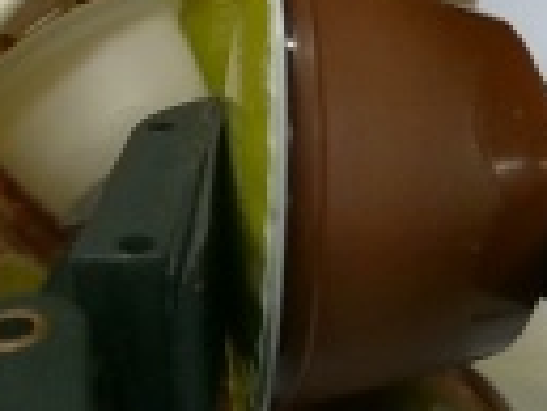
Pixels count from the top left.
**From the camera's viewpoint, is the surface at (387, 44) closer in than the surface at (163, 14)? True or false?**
True

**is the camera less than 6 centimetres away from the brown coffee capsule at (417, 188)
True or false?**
False

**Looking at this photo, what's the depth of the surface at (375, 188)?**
8.4 centimetres

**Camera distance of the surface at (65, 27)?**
16.9 centimetres

